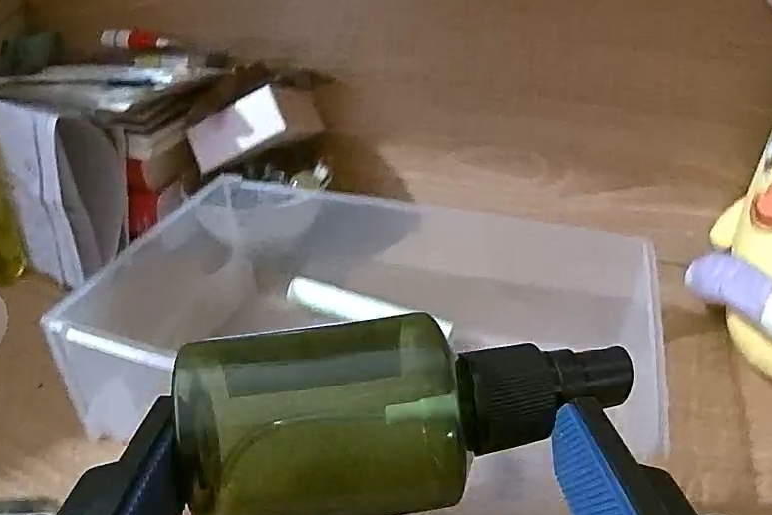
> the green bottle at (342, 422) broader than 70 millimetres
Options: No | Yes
No
